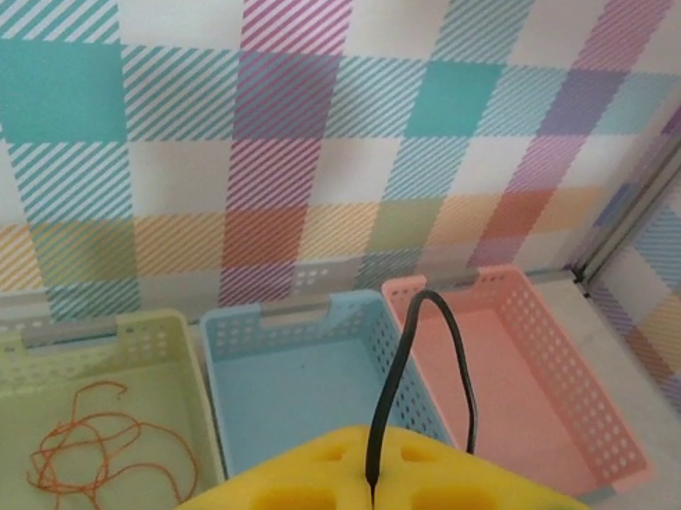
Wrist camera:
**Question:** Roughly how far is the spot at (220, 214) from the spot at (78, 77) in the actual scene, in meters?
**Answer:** Approximately 0.189 m.

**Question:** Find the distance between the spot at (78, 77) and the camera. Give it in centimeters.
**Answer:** Its depth is about 41.2 cm.

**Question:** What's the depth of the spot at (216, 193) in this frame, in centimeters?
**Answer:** I'd say 53.9 cm.

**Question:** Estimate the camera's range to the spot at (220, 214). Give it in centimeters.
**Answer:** About 56.0 cm.

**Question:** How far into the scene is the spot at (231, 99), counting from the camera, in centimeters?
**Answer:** About 46.7 cm from the camera.

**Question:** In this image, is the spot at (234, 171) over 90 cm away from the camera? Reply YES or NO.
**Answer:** NO.

